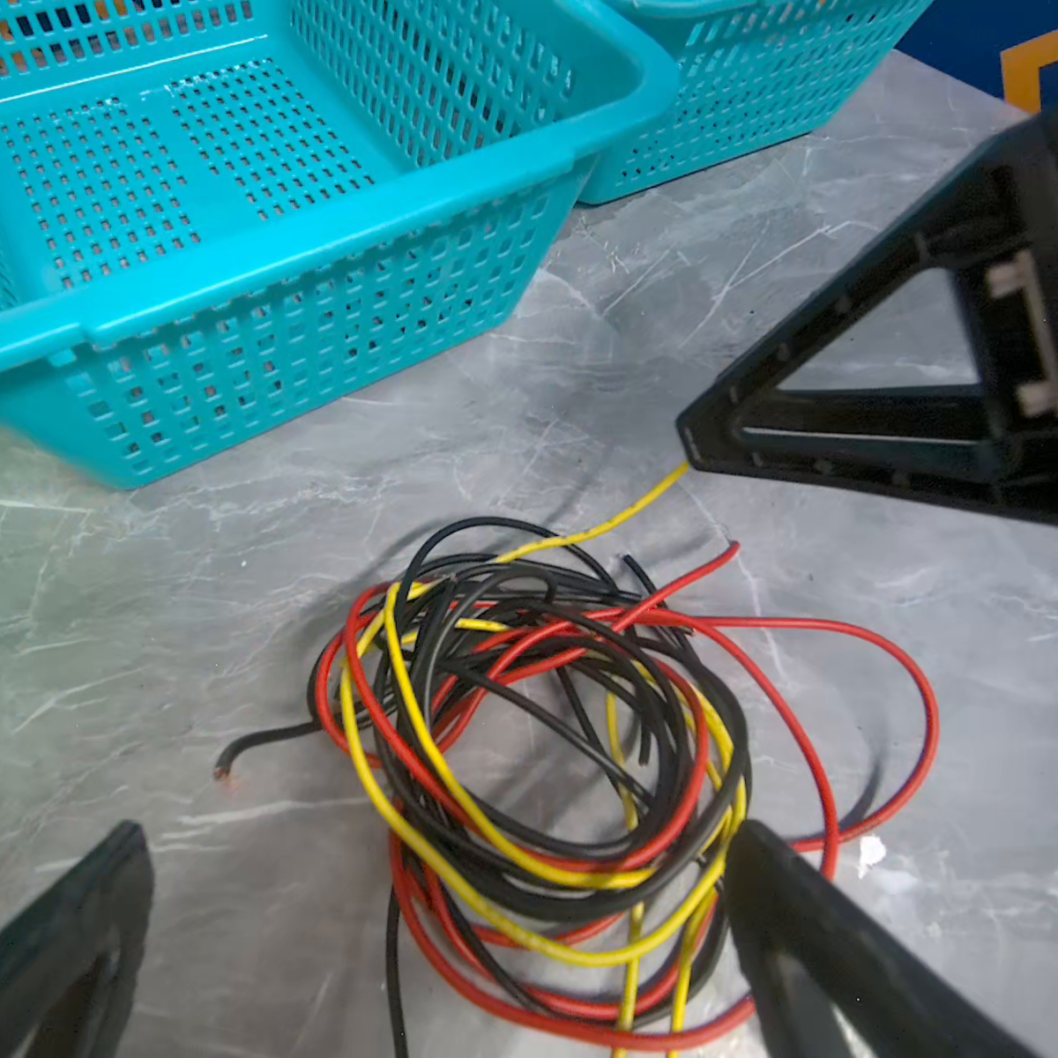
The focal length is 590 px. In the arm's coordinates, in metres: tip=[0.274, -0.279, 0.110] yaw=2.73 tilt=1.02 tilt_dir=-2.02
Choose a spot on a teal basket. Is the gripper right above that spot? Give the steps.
Teal basket: at (136, 222)
Spot straight below the gripper: (430, 873)
Error right in the image ≈ -0.151 m
Error up in the image ≈ 0.271 m
Image right, in the arm's axes = (cos(yaw), sin(yaw)) = (cos(2.73), sin(2.73)) = (-0.916, 0.400)
Image up, in the arm's axes = (-sin(yaw), cos(yaw)) = (-0.400, -0.916)
Move = error right * image right + error up * image up = -0.151 * (-0.916, 0.400) + 0.271 * (-0.400, -0.916) = (0.030, -0.309) m
Target = tip + move = (0.274, -0.279) + (0.030, -0.309) = (0.304, -0.588) m
Length of the move = sqrt(0.030^2 + (-0.309)^2) = 0.310 m
Lined up (within 0.02 m)? 0.310 >= 0.02, so no
